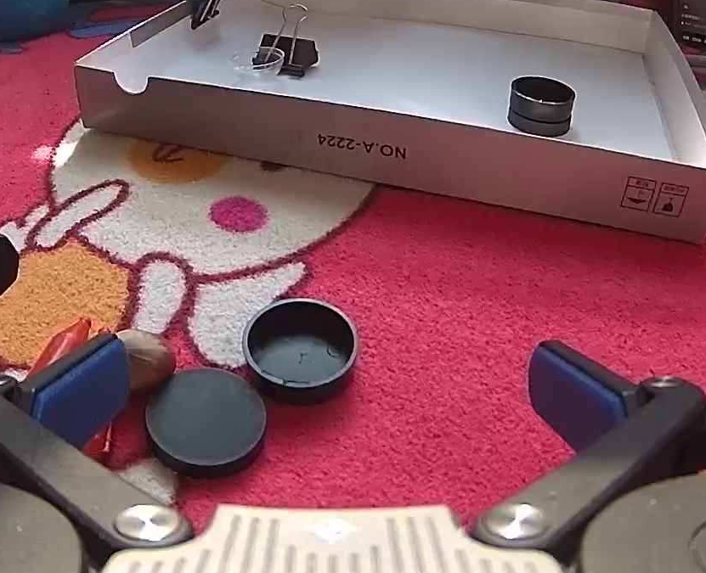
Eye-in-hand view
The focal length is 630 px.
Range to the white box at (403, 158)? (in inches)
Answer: Approx. 9.8 inches.
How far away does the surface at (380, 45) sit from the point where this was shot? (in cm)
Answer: Approx. 38.2 centimetres.
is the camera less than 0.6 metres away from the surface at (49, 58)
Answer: Yes.
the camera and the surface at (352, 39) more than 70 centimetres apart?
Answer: No.
